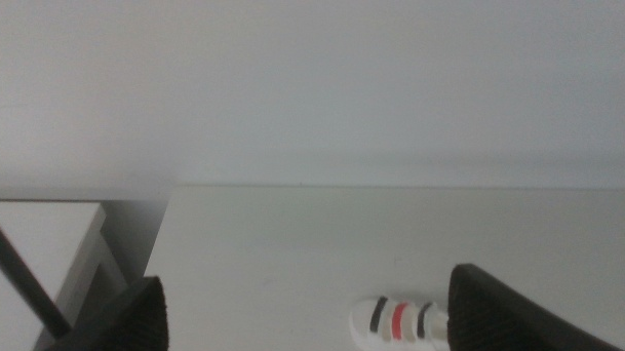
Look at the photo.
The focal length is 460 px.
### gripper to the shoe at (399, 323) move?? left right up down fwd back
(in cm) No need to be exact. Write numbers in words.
Right by ten centimetres; down by twenty-two centimetres; forward by twenty-seven centimetres

